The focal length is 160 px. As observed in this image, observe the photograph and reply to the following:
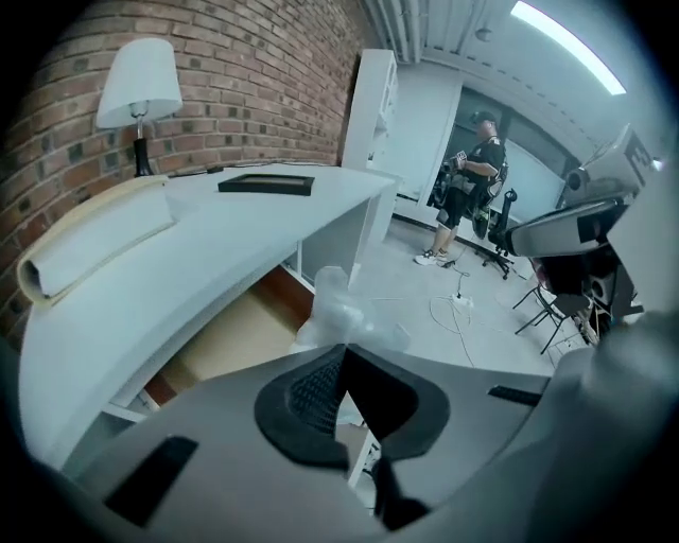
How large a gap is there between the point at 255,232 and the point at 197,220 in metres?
0.077

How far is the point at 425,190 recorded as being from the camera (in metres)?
2.230

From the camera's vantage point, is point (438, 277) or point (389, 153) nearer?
point (438, 277)

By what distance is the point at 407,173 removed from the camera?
217.4cm

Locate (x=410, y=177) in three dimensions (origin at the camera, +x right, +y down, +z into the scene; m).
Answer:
(1.106, -1.445, 2.199)

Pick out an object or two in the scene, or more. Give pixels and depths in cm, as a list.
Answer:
- person [472, 175]: 108.5 cm

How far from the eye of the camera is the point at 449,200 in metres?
1.303

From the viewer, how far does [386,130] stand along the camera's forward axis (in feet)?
5.155

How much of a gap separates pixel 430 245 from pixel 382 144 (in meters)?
1.463

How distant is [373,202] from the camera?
0.909 meters

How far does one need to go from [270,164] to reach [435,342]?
1.324 meters

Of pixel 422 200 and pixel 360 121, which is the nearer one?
pixel 360 121

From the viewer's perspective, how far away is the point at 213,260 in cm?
9.2

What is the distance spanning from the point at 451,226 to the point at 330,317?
69.06 inches

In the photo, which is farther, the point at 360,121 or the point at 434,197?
the point at 434,197

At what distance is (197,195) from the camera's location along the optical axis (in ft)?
0.629

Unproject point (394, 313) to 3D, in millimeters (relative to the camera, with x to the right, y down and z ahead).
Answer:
(358, 291, 1003)

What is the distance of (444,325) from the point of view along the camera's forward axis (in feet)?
3.191
